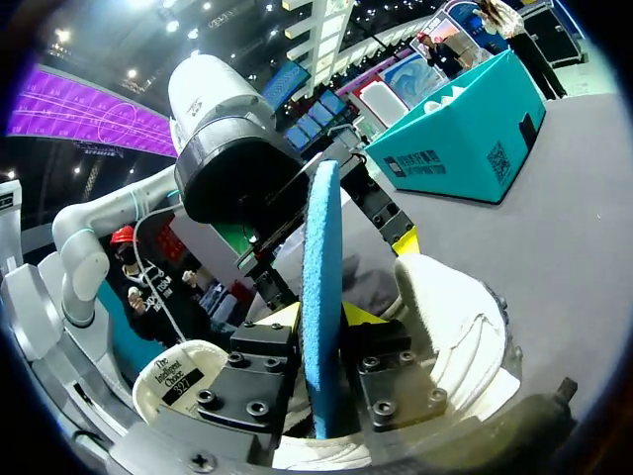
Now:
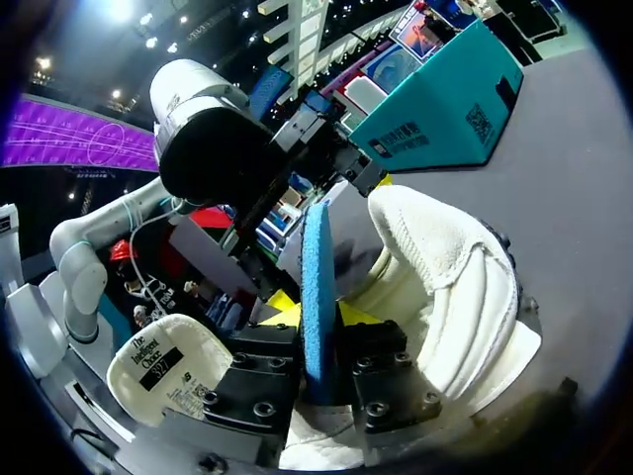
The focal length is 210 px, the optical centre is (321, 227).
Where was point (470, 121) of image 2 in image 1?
[491, 160]
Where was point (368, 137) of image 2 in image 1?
[384, 153]
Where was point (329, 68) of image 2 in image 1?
[347, 70]
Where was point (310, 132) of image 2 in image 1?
[343, 170]
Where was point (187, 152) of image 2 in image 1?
[212, 185]
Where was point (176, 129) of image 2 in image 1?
[205, 158]
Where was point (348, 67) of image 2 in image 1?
[366, 71]
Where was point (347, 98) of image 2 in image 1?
[362, 102]
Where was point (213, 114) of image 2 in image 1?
[246, 144]
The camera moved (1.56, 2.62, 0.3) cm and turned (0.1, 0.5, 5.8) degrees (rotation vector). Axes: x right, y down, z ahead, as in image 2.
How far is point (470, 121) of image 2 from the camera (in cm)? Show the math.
In image 1: (491, 160)
Lens distortion: too large to triangulate
Depth by eye ≈ 18.0 cm
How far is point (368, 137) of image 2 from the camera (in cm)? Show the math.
In image 1: (384, 153)
Lens distortion: too large to triangulate
Depth by eye ≈ 42.3 cm
